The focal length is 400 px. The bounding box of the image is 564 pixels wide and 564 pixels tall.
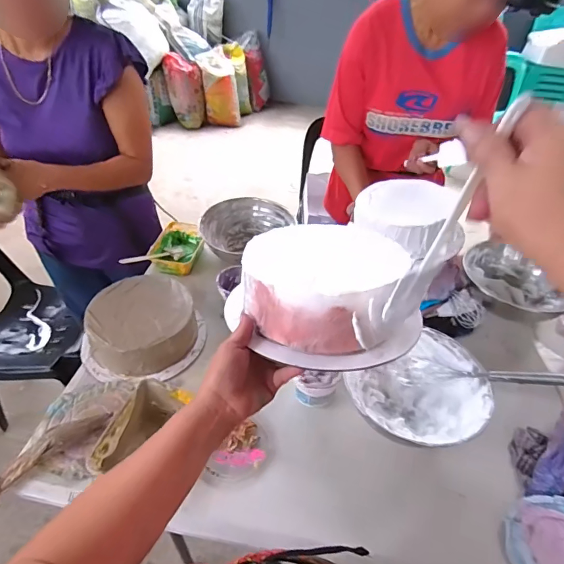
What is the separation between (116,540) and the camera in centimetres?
33.1

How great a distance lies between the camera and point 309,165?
1743 mm

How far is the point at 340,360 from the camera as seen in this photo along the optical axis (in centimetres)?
43.2

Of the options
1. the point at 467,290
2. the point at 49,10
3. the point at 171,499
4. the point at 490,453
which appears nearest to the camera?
the point at 171,499

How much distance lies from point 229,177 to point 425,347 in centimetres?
213.3

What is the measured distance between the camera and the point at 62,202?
0.88 metres

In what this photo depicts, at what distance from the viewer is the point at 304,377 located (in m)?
0.67

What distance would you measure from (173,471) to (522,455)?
0.57 metres

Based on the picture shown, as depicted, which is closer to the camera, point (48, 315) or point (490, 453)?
point (490, 453)

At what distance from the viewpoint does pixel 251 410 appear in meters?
0.41

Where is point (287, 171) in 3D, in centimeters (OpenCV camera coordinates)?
(3.7, -72.2, 259.4)

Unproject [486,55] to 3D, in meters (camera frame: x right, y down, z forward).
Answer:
(0.461, -0.512, 0.893)

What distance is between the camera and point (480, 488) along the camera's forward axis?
597 mm

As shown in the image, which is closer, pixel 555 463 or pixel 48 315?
pixel 555 463

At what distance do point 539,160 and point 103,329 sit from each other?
700mm

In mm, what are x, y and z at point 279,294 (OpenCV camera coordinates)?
(-3, 13, 414)

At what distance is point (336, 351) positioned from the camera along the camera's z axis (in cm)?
42.5

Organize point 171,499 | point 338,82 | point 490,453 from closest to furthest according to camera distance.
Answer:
point 171,499 < point 490,453 < point 338,82

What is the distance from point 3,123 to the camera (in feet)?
2.60

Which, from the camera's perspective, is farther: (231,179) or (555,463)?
(231,179)

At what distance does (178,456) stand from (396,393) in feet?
1.52

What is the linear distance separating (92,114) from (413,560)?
0.95 metres

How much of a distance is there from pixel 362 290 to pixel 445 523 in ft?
1.41
